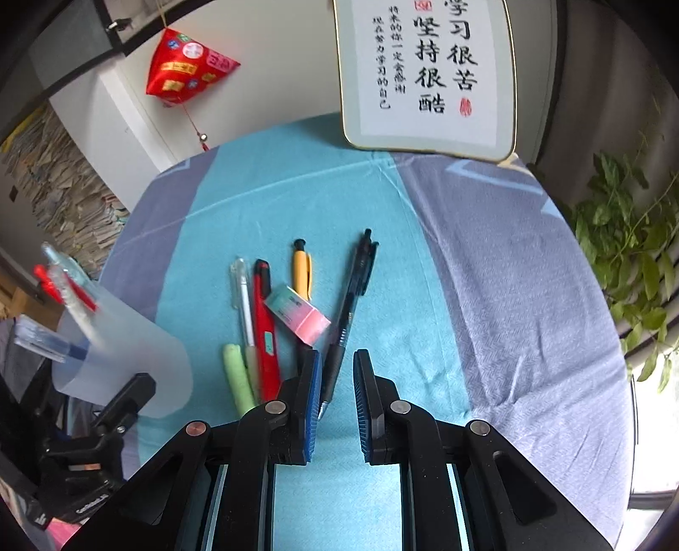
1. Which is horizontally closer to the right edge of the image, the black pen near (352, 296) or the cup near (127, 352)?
The black pen.
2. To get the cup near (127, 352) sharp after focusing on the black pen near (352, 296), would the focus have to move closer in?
Yes.
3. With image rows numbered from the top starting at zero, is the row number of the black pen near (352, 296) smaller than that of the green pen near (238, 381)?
Yes.
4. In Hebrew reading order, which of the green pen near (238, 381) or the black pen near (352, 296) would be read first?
The black pen.
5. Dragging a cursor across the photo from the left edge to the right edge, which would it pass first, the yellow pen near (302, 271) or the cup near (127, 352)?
The cup.
